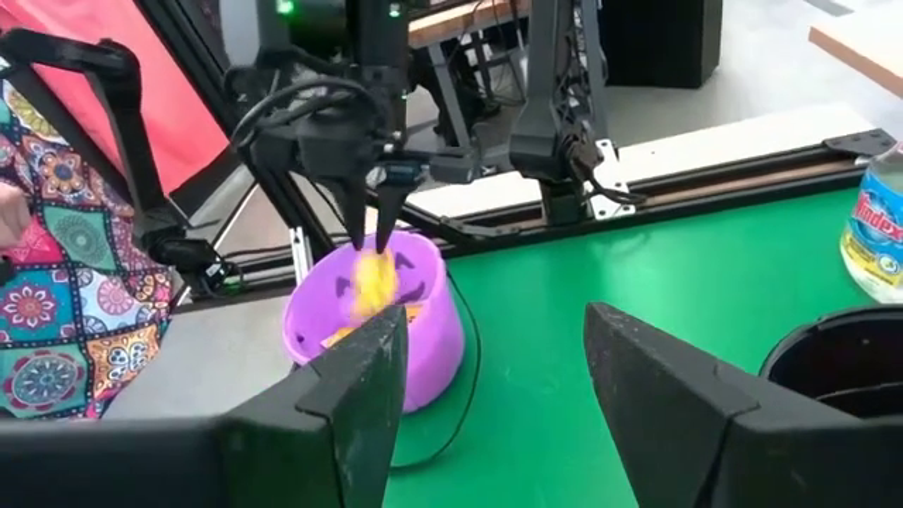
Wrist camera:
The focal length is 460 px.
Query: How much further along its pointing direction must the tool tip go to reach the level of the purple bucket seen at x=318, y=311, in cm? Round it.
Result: approx. 36 centimetres
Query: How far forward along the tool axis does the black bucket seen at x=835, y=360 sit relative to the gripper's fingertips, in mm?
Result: approx. 165 millimetres
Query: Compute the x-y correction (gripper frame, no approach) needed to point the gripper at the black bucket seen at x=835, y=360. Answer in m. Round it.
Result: 0.25 metres right and 0.12 metres down
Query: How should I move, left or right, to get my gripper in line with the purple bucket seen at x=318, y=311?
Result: left
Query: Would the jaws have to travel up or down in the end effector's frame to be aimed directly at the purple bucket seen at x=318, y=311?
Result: down
